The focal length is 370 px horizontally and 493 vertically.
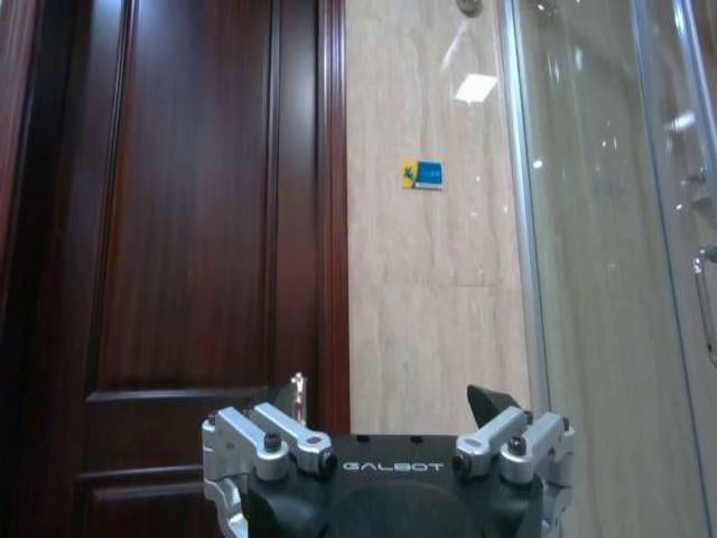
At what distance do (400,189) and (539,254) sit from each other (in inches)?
16.55

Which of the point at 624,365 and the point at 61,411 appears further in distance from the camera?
the point at 61,411

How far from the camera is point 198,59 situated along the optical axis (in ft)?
3.521

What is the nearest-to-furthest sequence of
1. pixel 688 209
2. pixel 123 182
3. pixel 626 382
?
pixel 688 209
pixel 626 382
pixel 123 182

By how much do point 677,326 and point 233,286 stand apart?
0.982 m

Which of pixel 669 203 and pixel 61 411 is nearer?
pixel 669 203

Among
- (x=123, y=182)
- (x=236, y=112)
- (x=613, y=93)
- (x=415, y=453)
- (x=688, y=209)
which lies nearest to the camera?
(x=415, y=453)

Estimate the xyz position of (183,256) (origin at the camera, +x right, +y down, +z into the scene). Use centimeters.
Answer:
(-48.9, -3.5, 97.6)

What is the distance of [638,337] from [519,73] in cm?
68.7

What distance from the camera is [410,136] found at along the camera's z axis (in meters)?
1.063

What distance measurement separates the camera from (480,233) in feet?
3.443

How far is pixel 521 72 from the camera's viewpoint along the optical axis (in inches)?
44.41

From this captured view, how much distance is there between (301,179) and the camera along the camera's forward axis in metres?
1.073

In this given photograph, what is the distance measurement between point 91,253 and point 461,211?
992 mm

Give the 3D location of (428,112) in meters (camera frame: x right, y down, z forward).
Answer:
(0.189, -0.358, 1.085)

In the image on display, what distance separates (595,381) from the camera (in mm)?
859

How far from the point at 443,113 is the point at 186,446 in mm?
984

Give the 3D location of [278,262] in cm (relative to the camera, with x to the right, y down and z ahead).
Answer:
(-24.3, -2.2, 102.4)

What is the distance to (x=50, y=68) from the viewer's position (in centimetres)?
91.9

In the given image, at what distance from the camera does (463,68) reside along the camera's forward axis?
112.9cm

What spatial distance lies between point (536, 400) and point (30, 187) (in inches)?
51.71

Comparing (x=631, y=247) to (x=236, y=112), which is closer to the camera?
(x=631, y=247)

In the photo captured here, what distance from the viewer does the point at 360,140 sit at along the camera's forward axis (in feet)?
3.381
